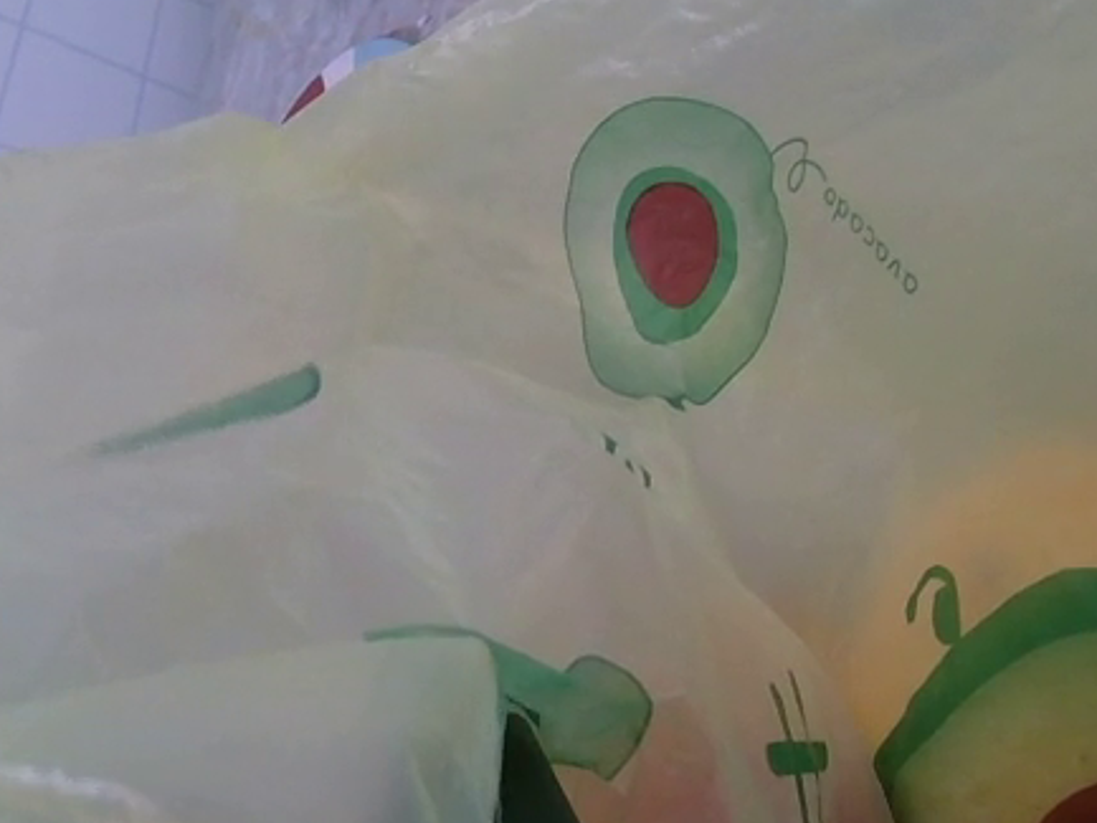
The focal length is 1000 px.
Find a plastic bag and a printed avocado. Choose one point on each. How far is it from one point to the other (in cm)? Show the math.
Plastic bag: at (710, 289), depth ≈ 21.2 cm
Printed avocado: at (677, 234), depth ≈ 21.4 cm
Difference in the image plane ≈ 1.4 cm
Depth difference = 21.4 − 21.2 = 0.2 cm
Distance = √(difference in the image plane² + depth difference²) = √(1.4² + 0.2²) = 1.4 cm
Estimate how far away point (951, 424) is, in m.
0.191
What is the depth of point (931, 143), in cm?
19.3
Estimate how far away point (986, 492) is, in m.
0.183
